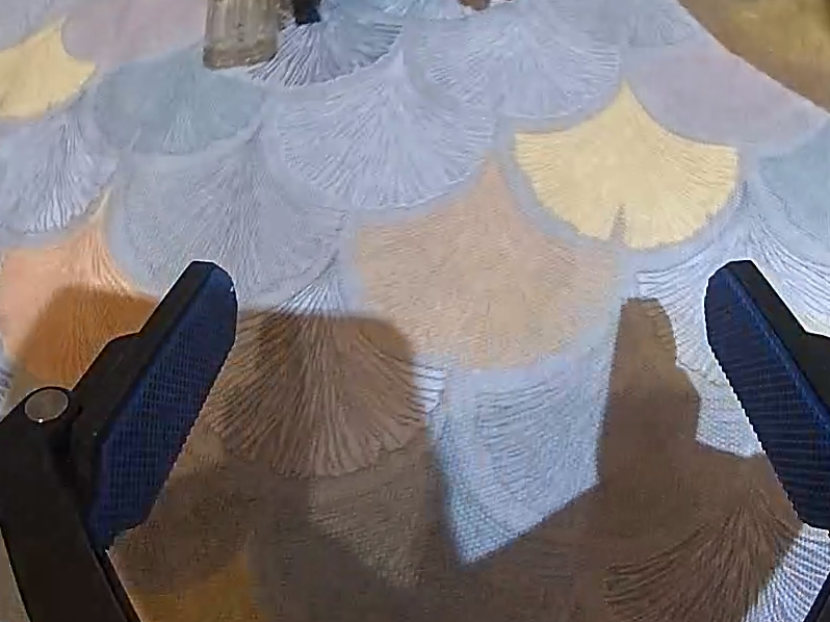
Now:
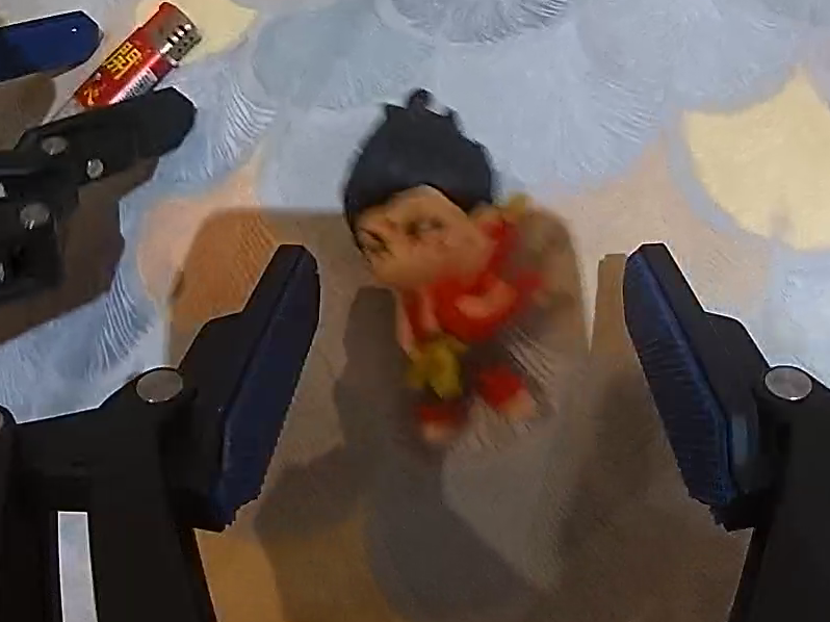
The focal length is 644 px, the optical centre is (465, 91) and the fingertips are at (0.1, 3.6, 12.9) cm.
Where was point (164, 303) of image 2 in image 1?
[21, 355]
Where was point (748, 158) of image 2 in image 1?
[582, 172]
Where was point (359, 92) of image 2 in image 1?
[199, 137]
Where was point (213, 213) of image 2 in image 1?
[64, 262]
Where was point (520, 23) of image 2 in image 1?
[351, 64]
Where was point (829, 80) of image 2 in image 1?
[655, 95]
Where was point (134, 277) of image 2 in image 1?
out of view
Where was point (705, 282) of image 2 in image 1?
[553, 288]
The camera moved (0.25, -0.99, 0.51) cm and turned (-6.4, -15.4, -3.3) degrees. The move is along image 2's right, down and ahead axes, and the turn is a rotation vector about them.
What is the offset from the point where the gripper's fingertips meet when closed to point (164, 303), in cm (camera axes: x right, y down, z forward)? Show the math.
Same point in image 1: (21, 355)
Lens distortion: too large to triangulate
Depth ≈ 14.4 cm
Right of the camera ≈ -7.6 cm
Down from the camera ≈ 5.3 cm
From the fingertips = (right, down, depth) - fingertips = (-7.6, 5.3, 14.4) - (0.1, 3.6, 12.9) = (-7.7, 1.7, 1.5) cm
Between the fingers? no
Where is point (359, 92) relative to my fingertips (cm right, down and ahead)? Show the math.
Same point in image 1: (199, 137)
Lens distortion: noticeable, but triangulation still works here
Without the rotation = (199, 137) rotated by (6.4, 15.4, 3.3) degrees = (386, 54)
Disparity in y = 54 - 92 = -38 px
Pixels from centre = 54 - 91 = -37 px
Depth = (focal length · move down - pixels from centre · move ahead) / disparity = (644 · (-0.99) - (-37) · 0.51) / (-38) = (-637.56 - (-18.87)) / (-38) = -618.69 / (-38) = 16.3 cm
Right of the camera = (x - centre x) · depth / focal length = (359 - 465) · 16.3 / 644 = -2.7 cm
Down from the camera = (y - centre y) · depth / focal length = (92 - 91) · 16.3 / 644 = 0.0 cm
From the fingertips = (right, down, depth) - fingertips = (-2.7, 0.0, 16.3) - (0.1, 3.6, 12.9) = (-2.8, -3.6, 3.4) cm
Between the fingers? no
